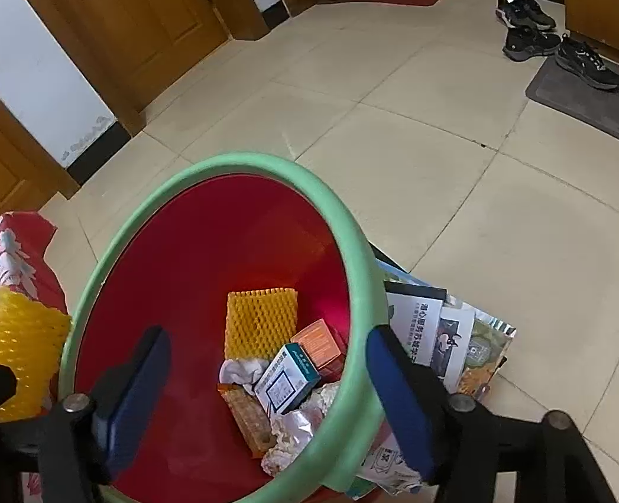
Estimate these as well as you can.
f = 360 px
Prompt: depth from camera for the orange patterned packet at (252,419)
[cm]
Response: 36.6 cm

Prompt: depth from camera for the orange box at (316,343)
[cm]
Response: 37.6 cm

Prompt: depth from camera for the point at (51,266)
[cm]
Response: 122.7 cm

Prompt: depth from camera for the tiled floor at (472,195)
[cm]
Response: 79.8 cm

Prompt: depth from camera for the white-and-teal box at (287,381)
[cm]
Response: 35.0 cm

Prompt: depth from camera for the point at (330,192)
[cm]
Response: 19.0 cm

